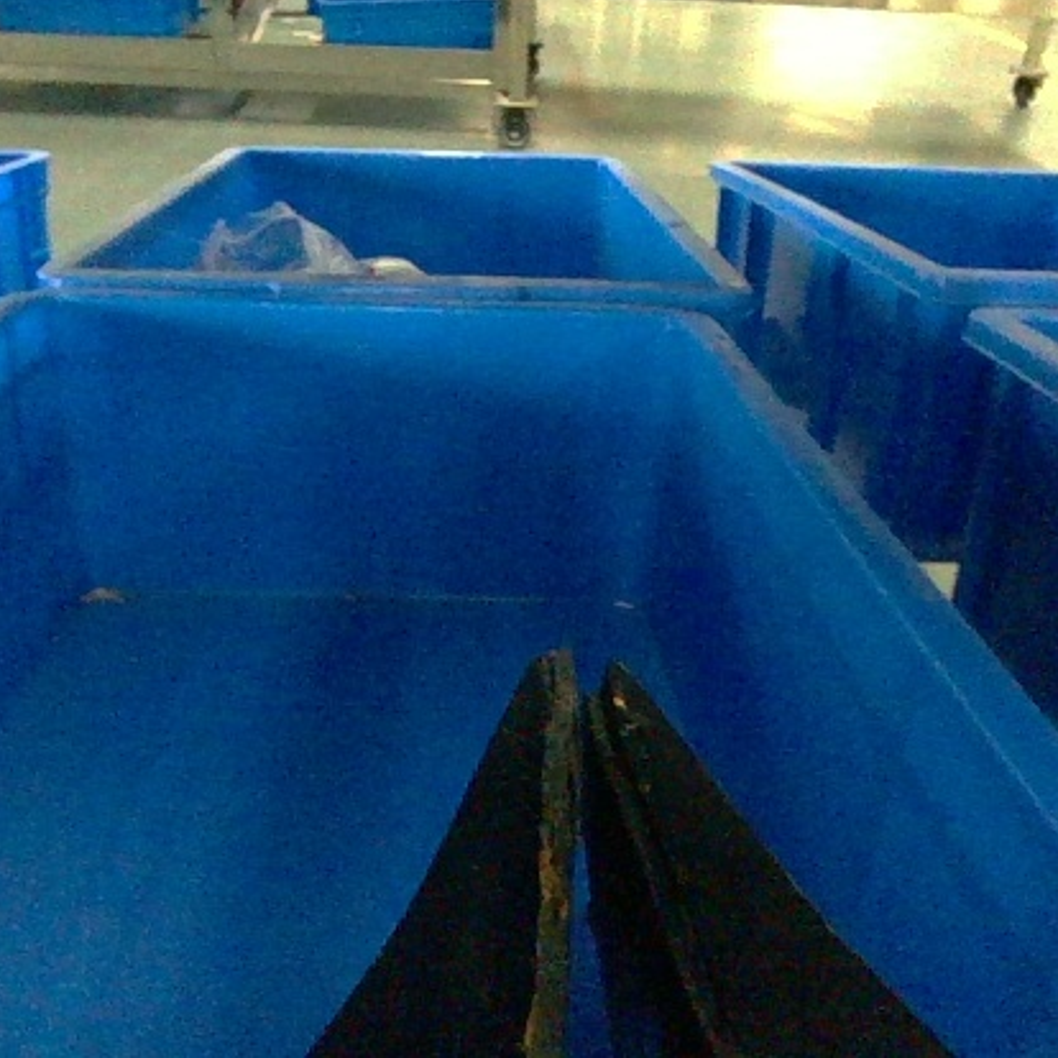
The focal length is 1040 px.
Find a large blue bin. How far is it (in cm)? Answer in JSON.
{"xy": [453, 203], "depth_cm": 90.7}
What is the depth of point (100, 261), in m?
0.54
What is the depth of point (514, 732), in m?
0.09
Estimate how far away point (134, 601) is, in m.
0.51
